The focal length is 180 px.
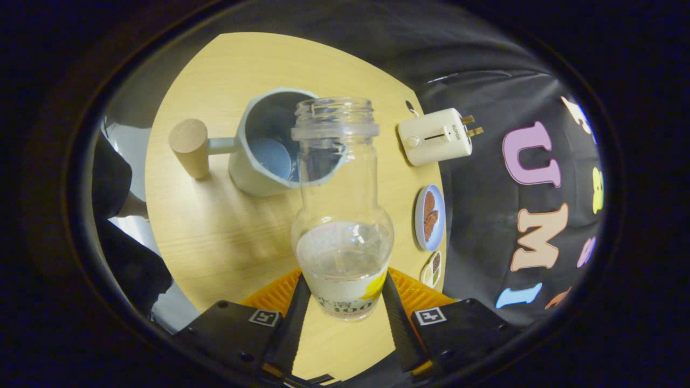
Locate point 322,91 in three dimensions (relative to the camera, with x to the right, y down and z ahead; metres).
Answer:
(-0.051, -0.240, 0.276)

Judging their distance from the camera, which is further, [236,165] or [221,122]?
[221,122]

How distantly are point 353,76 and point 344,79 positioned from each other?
47mm

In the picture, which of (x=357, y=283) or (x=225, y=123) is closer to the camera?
(x=357, y=283)

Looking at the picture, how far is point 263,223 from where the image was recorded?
207 mm

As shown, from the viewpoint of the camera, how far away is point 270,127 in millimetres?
178

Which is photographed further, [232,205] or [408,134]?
[408,134]

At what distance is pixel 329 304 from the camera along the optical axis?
0.358ft

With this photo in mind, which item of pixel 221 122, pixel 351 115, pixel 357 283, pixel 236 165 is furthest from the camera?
pixel 221 122

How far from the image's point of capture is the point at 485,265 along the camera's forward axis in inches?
23.96

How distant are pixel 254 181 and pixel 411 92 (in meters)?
0.714

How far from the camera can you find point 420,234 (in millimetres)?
419

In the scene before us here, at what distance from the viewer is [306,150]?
0.261 ft

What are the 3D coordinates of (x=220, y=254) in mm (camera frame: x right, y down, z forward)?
(-159, 75, 165)

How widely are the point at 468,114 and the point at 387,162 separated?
0.653 m

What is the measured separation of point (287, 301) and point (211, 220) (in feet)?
0.508

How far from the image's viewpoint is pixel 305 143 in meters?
0.078

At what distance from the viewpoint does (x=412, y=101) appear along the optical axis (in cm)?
53.6

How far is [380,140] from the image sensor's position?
0.376 m

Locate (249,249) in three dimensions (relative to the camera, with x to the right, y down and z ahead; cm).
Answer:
(-12.7, 7.1, 19.1)

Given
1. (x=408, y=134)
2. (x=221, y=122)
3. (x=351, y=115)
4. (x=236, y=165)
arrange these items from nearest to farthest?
1. (x=351, y=115)
2. (x=236, y=165)
3. (x=221, y=122)
4. (x=408, y=134)

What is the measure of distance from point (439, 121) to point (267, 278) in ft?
1.567

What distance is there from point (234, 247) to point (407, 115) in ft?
1.918
